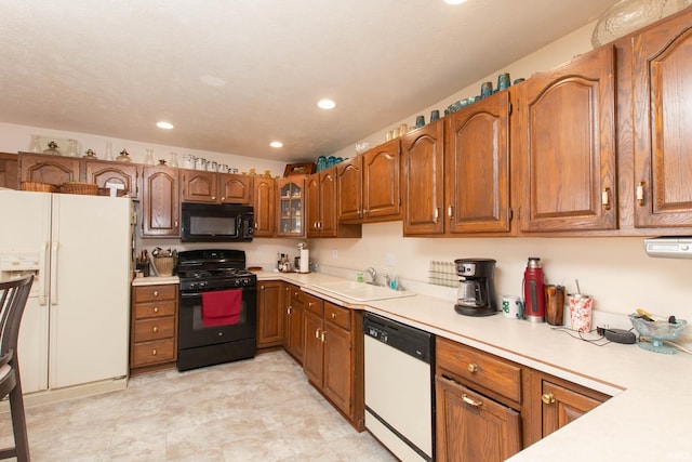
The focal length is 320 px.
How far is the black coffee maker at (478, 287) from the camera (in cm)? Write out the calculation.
Opposite edges: (476, 258), (476, 316)
Actual span: about 35.1 cm
Span in the image = 316 - 258 = 58 px
Distance = focal length * actual span / span in the image = 320 * 35.1 / 58 = 193.7 cm
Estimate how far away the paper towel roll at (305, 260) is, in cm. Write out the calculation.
Opposite edges: (304, 248), (304, 273)
Actual span: about 31.5 cm
Span in the image = 273 - 248 = 25 px
Distance = focal length * actual span / span in the image = 320 * 31.5 / 25 = 403.2 cm
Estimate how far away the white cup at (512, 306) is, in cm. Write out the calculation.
Opposite edges: (512, 296), (512, 318)
Actual span: about 12.5 cm
Span in the image = 318 - 296 = 22 px
Distance = focal length * actual span / span in the image = 320 * 12.5 / 22 = 181.8 cm
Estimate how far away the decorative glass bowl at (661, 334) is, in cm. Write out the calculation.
Opposite edges: (629, 318), (687, 323)
Actual span: about 23.1 cm
Span in the image = sqrt((687 - 629)^2 + (323 - 318)^2) = 58 px
Distance = focal length * actual span / span in the image = 320 * 23.1 / 58 = 127.4 cm
